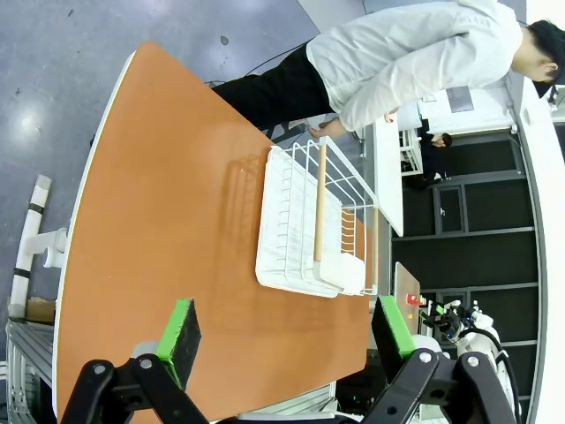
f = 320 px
Input: How far does the camera sit from point [461, 241]?
Output: Approx. 4.04 m
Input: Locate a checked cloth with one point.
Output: Not found
Input: So how far away from us is point [492, 297] in this picture?
Output: Approx. 3.56 m
Input: Where in the image do you see any table, and how far from the camera (in m)?
Output: [159, 222], 0.45 m
